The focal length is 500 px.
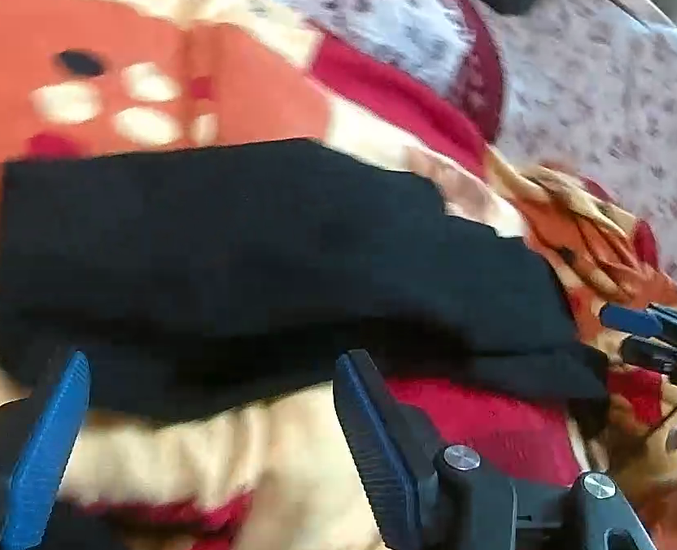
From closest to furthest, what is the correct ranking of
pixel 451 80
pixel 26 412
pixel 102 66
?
pixel 26 412
pixel 102 66
pixel 451 80

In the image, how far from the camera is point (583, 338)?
1.868 feet

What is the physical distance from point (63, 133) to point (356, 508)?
0.242m

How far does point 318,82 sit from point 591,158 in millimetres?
557

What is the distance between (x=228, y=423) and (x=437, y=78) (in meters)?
0.597

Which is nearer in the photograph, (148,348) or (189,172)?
(148,348)

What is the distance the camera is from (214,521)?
18.5 cm

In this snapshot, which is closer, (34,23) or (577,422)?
(34,23)

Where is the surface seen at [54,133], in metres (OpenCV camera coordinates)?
(-0.144, -0.073, 0.220)

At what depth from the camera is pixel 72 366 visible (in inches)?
3.81

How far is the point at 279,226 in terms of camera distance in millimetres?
237

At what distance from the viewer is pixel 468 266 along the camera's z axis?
14.38 inches

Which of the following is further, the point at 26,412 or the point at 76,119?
the point at 76,119

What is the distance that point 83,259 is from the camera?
0.174 meters

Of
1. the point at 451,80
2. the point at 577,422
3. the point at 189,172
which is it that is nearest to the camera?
the point at 189,172

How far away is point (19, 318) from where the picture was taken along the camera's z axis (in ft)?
0.515

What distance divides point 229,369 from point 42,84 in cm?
18.8

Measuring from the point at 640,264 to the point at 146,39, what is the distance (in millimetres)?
637

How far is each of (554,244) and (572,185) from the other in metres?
0.107

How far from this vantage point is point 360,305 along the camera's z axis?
0.254 metres

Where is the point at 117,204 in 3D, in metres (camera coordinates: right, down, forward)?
(-0.092, -0.030, 0.195)

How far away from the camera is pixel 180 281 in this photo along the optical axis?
0.195m

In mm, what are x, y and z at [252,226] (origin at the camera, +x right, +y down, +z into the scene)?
(-39, -22, 228)
